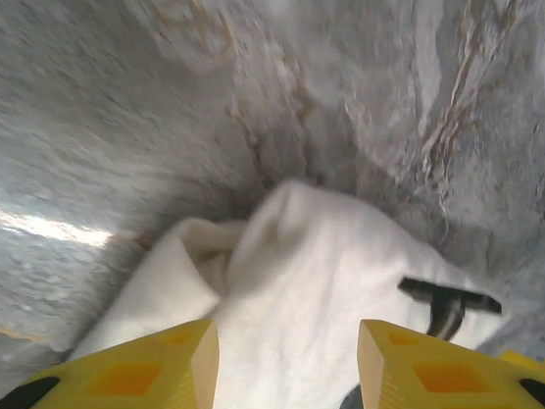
estimated depth of point <529, 319> - 45.9cm
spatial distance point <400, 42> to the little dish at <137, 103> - not in frame
lens-to-point <419, 159> distance - 17.1cm
Euclidean point <292, 124>–the white cloth at <297, 275> - 5.0cm
